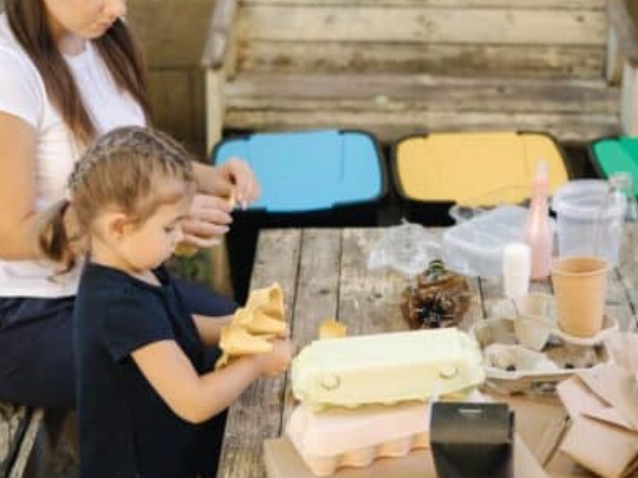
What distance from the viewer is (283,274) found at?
3.26 m

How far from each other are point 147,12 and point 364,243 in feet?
9.25

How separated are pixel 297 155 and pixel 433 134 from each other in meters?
0.56

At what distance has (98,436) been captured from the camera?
2.72 m

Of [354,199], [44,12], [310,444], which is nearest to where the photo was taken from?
[310,444]

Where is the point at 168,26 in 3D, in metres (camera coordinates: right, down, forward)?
(-0.66, -0.93, 5.96)

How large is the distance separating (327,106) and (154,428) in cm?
266

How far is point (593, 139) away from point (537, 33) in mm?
628

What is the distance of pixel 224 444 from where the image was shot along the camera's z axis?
8.08 ft

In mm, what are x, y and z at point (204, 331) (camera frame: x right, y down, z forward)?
(-244, 199, 2906)

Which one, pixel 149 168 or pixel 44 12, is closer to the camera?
pixel 149 168

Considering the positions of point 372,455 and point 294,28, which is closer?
point 372,455

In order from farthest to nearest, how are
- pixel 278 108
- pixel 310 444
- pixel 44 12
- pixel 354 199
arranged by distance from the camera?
pixel 278 108, pixel 354 199, pixel 44 12, pixel 310 444

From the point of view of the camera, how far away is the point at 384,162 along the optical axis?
4.53m

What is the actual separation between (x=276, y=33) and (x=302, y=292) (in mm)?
2550

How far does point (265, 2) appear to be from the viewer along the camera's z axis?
18.0 feet

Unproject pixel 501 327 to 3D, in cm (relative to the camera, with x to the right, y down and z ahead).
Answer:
(38, 18, 277)

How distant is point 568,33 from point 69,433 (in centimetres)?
274

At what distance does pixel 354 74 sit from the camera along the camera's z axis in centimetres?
552

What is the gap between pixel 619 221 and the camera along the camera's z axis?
3.23 metres

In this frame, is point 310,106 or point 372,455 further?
point 310,106

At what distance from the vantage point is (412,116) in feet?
17.1

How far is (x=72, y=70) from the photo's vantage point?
3.17 meters
